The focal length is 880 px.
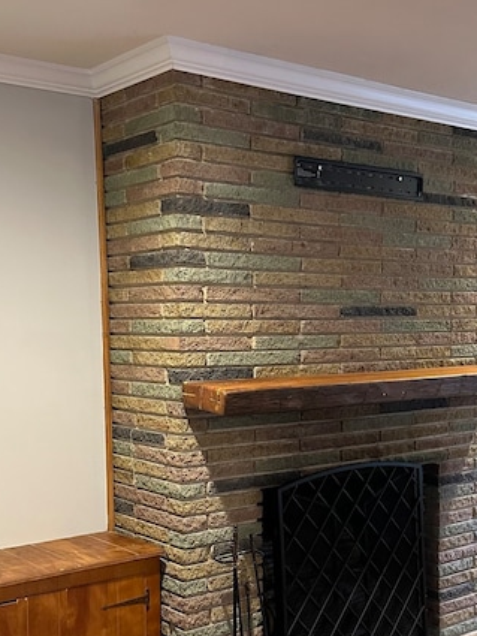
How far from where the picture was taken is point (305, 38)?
2.73 m

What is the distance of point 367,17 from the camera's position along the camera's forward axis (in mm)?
2520

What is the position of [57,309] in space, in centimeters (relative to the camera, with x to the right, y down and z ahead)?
(-63, -3, 311)

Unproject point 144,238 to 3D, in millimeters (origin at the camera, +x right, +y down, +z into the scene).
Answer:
(-312, -258, 2988)

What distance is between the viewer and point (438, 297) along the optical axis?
3.60m

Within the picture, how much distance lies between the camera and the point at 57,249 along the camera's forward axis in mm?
3120

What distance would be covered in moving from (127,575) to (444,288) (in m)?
1.75

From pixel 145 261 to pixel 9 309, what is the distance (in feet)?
1.60

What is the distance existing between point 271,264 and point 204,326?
14.0 inches

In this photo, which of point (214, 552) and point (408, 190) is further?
point (408, 190)

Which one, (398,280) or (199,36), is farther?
(398,280)

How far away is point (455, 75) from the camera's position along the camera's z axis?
3.13 meters

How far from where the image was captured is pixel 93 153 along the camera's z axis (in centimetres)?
320

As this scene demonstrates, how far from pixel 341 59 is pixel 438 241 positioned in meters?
0.96

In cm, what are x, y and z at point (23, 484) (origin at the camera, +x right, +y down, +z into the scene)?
(-74, 57, 300)

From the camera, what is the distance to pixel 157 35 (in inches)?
107

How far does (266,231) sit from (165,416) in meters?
0.72

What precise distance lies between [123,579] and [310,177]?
4.98ft

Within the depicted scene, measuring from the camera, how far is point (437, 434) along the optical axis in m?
3.57

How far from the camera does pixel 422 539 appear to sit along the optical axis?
11.4 feet
